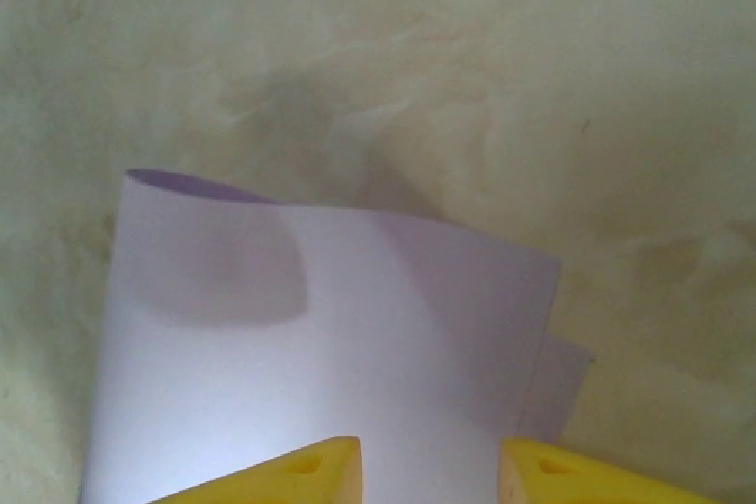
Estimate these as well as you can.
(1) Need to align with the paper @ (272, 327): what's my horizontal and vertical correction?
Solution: left 3.5 centimetres, up 0.3 centimetres
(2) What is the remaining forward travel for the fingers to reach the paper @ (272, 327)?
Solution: approx. 3.7 centimetres
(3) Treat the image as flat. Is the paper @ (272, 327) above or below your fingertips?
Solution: above
